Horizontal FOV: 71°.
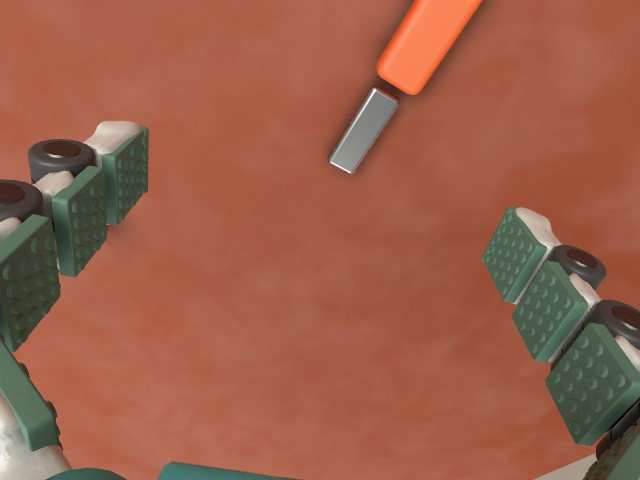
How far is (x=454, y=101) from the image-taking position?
241mm

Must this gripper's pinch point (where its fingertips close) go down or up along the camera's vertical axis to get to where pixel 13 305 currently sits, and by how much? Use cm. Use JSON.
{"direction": "down", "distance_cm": 2.6}

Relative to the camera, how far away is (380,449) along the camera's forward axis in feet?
1.386

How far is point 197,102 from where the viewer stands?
0.245 m

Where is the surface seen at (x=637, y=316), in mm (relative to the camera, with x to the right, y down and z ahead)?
(76, 18, 107)

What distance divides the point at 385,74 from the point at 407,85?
0.041ft

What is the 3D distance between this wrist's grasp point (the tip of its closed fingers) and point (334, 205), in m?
0.130

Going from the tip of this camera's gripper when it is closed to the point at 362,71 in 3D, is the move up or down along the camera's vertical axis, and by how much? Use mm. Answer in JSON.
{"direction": "up", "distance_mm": 73}

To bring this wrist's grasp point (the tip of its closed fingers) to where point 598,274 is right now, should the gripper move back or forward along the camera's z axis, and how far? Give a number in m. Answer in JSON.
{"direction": "back", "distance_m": 0.027}

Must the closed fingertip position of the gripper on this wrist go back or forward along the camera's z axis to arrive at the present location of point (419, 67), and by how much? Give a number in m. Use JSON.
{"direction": "forward", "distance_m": 0.070}

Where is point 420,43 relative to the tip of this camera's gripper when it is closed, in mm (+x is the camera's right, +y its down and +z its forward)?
(45, -79, 64)

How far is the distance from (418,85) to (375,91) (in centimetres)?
2.2

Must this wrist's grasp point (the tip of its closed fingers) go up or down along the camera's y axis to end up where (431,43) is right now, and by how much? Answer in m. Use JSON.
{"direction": "up", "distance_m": 0.079}

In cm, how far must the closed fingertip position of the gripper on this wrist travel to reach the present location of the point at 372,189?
12.7

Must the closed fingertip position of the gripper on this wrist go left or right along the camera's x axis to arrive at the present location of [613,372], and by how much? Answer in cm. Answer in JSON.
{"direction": "right", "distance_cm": 5.9}

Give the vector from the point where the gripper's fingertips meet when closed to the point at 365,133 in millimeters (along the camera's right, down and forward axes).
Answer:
(22, -44, 95)

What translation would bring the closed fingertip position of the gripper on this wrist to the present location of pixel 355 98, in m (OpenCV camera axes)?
(0.016, -0.062, 0.093)

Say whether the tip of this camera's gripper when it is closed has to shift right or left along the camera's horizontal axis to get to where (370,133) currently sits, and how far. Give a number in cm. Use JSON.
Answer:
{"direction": "right", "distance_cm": 2.5}

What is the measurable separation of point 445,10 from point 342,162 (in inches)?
3.53

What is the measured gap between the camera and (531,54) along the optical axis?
0.746 ft
